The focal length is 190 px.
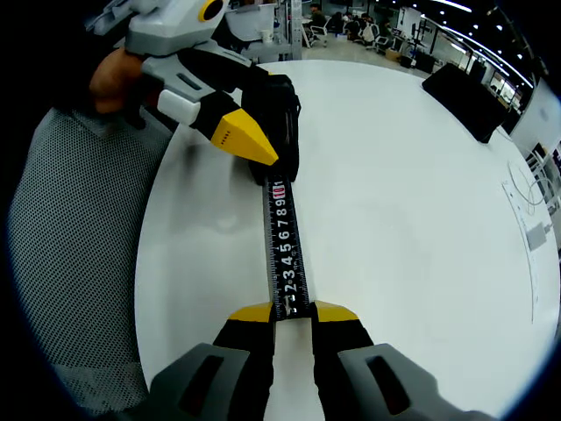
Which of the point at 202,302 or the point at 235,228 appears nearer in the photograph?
the point at 202,302

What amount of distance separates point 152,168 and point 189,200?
115 mm

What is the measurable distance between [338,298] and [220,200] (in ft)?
0.443

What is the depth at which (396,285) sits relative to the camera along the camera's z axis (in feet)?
0.409

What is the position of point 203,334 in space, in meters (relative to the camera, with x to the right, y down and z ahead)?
(-0.066, 0.094, 0.114)

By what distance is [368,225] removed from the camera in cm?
15.0

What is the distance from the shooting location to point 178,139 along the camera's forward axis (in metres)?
0.226

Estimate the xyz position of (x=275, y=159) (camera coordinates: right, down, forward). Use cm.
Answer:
(-0.9, -4.1, 13.1)

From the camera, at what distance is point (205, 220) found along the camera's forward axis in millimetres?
161

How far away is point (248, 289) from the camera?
13.2cm

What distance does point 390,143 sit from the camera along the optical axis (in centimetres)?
19.8

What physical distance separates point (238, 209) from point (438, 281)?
0.198m

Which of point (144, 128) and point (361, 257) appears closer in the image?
point (361, 257)

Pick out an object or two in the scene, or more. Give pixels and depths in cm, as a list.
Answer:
- case (278,119): 12.8 cm

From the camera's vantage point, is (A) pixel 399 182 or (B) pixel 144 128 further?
(B) pixel 144 128

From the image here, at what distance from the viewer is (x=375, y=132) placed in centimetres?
20.8

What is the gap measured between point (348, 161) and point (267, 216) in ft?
0.346

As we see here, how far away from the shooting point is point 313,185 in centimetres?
17.2
